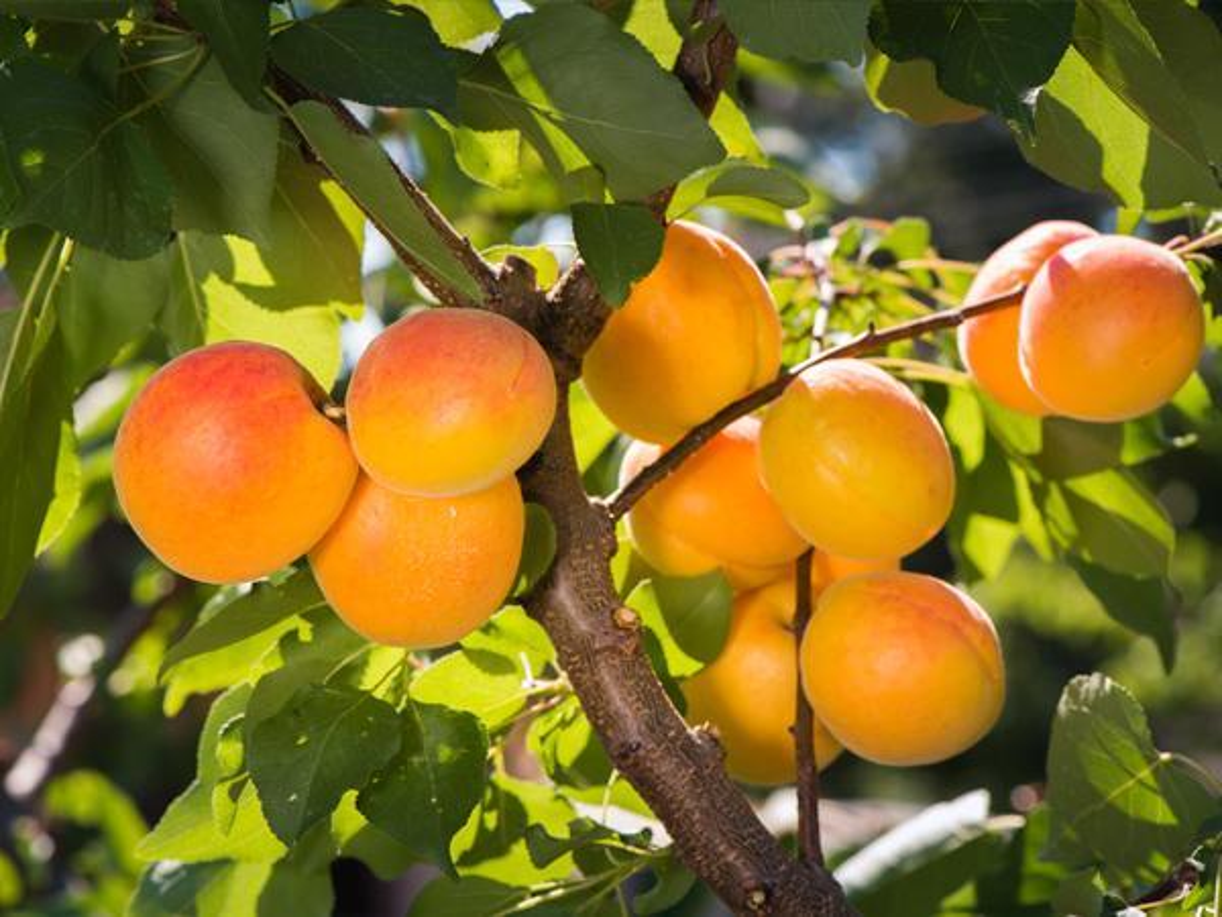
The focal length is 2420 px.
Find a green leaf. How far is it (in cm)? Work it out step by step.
Position in the image: (379, 192)
Edge pixels: (298, 102), (477, 300)
Size in pixels = sqrt((477 - 298)**2 + (300 - 102)**2) = 267 px
True size ~ 5.4 cm
Distance = focal length * true size / size in pixels = 2420 * 5.4 / 267 = 48.9 cm
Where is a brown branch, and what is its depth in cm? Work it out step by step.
Position in the image: (783, 382)
Edge pixels: (607, 500), (1023, 288)
Size in pixels = sqrt((1023 - 607)**2 + (500 - 288)**2) = 467 px
True size ~ 11.0 cm
Distance = focal length * true size / size in pixels = 2420 * 11.0 / 467 = 57.0 cm
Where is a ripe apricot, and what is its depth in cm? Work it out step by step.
Position in the image: (231, 463)
Edge pixels: (204, 581), (257, 345)
Size in pixels = sqrt((257 - 204)**2 + (581 - 345)**2) = 242 px
True size ~ 5.1 cm
Distance = focal length * true size / size in pixels = 2420 * 5.1 / 242 = 51.0 cm
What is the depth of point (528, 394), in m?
0.501
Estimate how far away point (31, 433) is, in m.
0.583
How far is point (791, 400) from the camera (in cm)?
57.2
